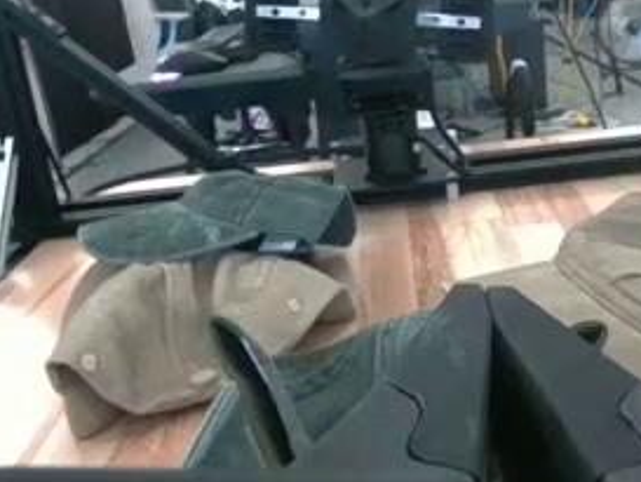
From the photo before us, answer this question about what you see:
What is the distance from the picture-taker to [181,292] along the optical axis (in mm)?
514

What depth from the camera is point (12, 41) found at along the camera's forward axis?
0.73m

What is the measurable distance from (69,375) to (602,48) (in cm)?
407.0

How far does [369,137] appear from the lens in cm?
75.1

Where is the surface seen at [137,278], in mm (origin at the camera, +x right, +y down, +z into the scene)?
(-115, 23, 505)

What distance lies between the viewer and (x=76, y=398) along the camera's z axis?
445mm

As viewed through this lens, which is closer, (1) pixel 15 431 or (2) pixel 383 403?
(2) pixel 383 403

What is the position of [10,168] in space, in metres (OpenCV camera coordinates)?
(-0.291, -0.071, 0.755)

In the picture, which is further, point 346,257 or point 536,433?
point 346,257

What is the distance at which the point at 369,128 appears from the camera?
74.6 cm

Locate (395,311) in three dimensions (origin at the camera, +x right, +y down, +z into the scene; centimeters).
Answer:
(5.5, 4.9, 54.2)

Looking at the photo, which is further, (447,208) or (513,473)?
(447,208)

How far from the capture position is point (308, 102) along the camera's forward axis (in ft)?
4.18

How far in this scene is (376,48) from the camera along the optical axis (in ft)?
1.80

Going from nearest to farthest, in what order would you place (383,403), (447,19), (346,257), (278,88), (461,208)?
1. (383,403)
2. (447,19)
3. (346,257)
4. (461,208)
5. (278,88)

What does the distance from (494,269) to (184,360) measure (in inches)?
9.60

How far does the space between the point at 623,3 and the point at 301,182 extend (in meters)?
4.01

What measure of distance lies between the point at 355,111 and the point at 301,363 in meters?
0.34

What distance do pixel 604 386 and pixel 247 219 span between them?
0.48 metres

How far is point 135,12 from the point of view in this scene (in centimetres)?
525.7

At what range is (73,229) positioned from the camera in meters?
0.81

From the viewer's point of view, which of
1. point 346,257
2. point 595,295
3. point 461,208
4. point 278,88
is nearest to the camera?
point 595,295

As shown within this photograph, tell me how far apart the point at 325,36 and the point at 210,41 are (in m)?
0.93
